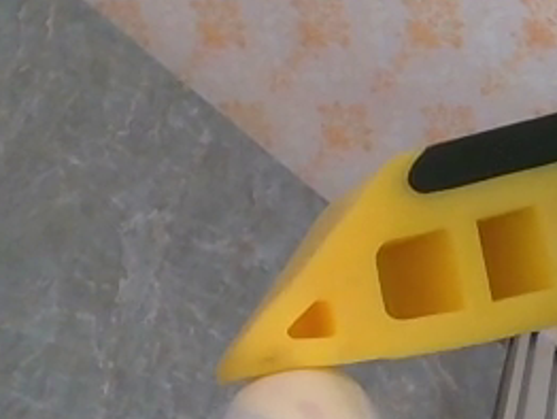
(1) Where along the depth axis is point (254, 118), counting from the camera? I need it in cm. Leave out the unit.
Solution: 77.5
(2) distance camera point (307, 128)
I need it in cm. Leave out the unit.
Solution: 75.9
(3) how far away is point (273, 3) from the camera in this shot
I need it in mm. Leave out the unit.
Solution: 719
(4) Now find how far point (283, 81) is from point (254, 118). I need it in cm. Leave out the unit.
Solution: 4.8
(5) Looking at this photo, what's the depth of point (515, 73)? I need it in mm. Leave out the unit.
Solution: 673
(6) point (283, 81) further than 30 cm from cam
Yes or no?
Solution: Yes.
